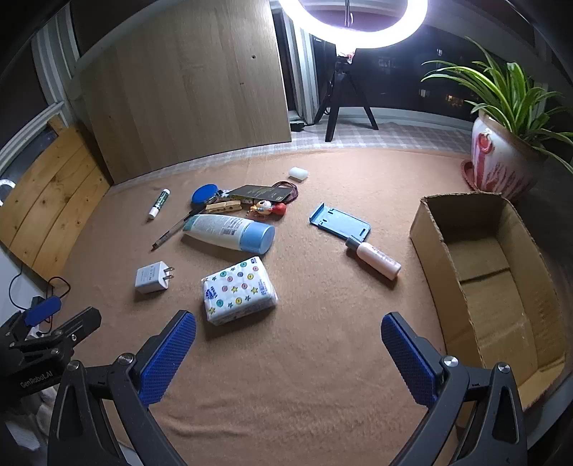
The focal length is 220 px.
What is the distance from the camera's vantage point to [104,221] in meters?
0.405

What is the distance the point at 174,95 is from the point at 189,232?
34.3cm

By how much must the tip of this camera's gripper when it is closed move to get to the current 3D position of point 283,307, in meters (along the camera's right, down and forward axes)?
(-0.005, 0.027, 0.105)

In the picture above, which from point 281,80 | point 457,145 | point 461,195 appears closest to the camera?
point 461,195

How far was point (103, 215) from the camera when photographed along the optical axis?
42.5cm

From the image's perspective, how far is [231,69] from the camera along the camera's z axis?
330mm

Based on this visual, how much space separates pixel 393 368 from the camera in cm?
17.6

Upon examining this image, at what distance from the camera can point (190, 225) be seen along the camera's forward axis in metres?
0.302

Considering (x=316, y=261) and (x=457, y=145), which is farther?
(x=457, y=145)

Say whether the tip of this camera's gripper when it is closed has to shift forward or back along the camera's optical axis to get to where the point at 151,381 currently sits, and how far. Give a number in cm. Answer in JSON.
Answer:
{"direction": "back", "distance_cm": 6.9}

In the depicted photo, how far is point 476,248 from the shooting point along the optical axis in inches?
8.73

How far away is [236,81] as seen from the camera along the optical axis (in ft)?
1.144

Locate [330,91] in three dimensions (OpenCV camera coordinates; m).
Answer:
(0.091, -0.334, 0.377)

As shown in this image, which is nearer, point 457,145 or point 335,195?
point 335,195

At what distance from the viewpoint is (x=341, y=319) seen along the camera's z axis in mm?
216

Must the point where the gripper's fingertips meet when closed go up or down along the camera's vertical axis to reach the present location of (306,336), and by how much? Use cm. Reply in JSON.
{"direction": "down", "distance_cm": 5.2}

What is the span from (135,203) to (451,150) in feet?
2.456

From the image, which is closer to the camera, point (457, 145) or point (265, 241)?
point (265, 241)

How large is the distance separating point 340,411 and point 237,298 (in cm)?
15.4

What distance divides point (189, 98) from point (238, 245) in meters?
0.375

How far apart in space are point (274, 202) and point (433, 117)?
568 mm

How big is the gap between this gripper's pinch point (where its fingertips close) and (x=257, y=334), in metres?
0.110

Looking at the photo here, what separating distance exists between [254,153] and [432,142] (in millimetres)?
425

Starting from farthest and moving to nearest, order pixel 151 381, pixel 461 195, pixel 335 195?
1. pixel 335 195
2. pixel 461 195
3. pixel 151 381

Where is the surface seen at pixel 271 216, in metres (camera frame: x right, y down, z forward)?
(-0.022, -0.046, 0.315)

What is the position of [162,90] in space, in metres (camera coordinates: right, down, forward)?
(-0.284, -0.360, 0.344)

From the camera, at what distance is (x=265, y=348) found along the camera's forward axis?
209 millimetres
